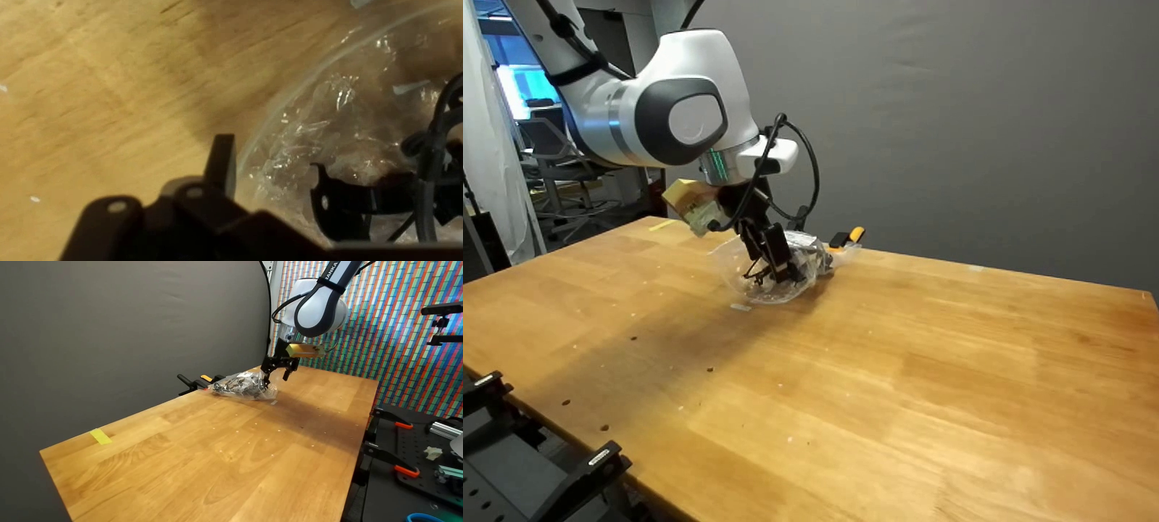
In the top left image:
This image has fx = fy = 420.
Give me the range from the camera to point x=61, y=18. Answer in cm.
20.4

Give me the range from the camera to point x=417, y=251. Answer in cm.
9.2

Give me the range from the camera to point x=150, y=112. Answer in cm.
23.1

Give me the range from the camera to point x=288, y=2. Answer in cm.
19.6

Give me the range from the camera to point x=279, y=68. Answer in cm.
21.5

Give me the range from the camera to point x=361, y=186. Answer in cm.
23.9

